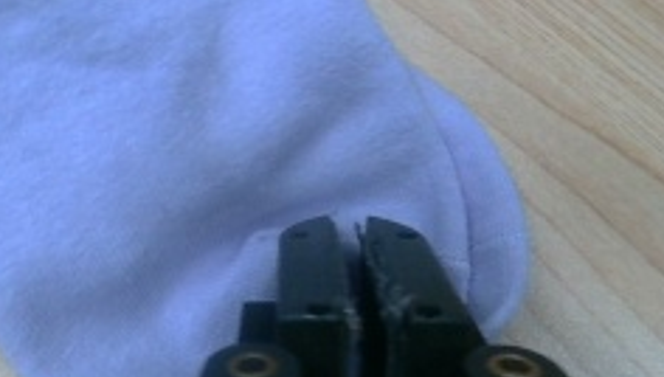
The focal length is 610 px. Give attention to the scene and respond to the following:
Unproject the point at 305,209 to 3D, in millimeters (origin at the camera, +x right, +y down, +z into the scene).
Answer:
(-5, 4, 103)

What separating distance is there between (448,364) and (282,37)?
0.068 meters

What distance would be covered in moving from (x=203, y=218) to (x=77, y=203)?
0.068ft

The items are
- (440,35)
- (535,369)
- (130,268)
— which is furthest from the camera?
(440,35)

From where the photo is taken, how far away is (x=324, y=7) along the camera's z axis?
11.8cm

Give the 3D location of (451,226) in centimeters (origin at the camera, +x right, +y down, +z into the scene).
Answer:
(1.9, 0.6, 10.2)

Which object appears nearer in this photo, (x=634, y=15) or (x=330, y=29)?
(x=330, y=29)

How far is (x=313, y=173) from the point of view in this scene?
0.104 metres

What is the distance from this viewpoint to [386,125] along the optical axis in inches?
4.20

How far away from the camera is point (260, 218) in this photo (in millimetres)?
102

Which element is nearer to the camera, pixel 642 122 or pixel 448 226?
pixel 448 226

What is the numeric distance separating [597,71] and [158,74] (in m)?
0.092

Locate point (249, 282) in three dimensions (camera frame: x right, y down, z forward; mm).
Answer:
(-13, 15, 95)

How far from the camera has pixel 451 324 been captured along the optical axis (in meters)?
0.073

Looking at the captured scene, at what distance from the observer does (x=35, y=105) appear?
10.6cm

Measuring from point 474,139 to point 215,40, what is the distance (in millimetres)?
51

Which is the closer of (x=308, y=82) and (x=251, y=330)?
(x=251, y=330)

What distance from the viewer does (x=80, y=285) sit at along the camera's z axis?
91 mm

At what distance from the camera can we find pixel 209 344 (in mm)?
91

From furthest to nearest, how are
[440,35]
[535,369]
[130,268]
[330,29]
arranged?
[440,35] > [330,29] > [130,268] > [535,369]

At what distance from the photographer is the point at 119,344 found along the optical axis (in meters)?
0.090

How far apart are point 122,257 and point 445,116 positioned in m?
0.061

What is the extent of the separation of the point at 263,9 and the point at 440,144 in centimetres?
4.3
